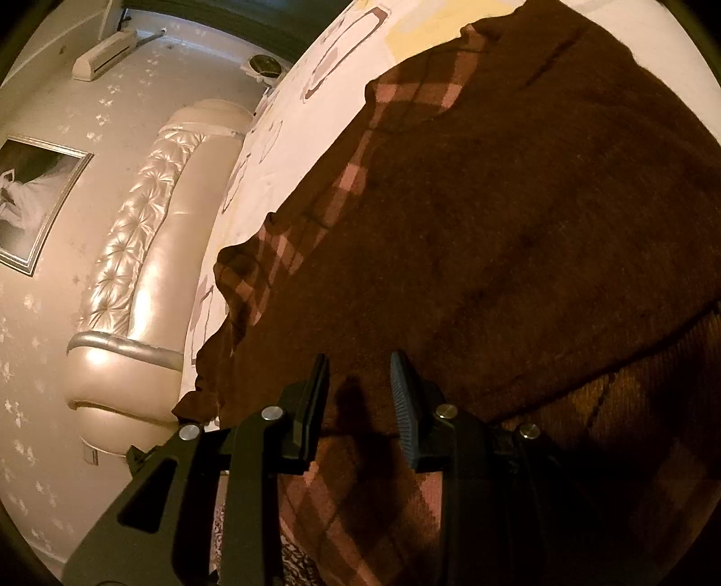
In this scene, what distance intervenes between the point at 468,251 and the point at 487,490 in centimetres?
7.5

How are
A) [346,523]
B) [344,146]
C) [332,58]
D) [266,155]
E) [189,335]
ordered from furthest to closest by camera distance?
[189,335] → [266,155] → [332,58] → [344,146] → [346,523]

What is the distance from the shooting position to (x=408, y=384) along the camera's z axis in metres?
0.084

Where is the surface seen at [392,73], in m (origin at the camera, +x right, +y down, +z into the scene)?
(0.024, -0.163, 0.161)

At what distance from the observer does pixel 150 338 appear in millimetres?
794

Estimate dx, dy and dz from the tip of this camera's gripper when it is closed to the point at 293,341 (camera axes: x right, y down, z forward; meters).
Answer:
(-0.044, -0.003, 0.043)

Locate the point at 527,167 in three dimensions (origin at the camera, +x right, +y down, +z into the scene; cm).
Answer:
(5.8, -4.2, 7.6)

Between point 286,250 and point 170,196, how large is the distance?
4.018 feet

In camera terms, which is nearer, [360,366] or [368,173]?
[360,366]

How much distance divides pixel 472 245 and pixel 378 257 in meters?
0.049

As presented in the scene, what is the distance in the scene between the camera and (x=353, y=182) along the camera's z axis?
17.1 centimetres

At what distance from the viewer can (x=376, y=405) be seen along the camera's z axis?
108mm

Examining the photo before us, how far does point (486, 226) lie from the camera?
0.286 ft

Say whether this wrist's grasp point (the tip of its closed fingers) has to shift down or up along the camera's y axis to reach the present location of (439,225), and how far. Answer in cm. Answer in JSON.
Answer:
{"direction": "up", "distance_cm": 6.2}

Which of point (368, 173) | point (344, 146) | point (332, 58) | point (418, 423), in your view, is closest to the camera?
point (418, 423)

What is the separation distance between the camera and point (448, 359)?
3.45 inches

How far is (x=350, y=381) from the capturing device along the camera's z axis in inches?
4.86

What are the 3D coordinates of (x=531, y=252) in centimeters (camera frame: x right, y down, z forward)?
(5.2, -1.1, 7.2)

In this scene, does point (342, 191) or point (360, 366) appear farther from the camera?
point (342, 191)

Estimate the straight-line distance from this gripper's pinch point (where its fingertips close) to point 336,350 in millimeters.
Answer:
16

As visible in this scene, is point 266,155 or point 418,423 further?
point 266,155

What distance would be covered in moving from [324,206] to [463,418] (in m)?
0.170

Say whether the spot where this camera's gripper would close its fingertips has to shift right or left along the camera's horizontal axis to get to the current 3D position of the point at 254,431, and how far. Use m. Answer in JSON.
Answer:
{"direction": "left", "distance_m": 0.031}

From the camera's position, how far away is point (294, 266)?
0.208m

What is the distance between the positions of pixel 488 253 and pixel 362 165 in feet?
0.375

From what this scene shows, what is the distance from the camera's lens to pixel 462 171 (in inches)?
3.97

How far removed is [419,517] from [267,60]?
292.2 centimetres
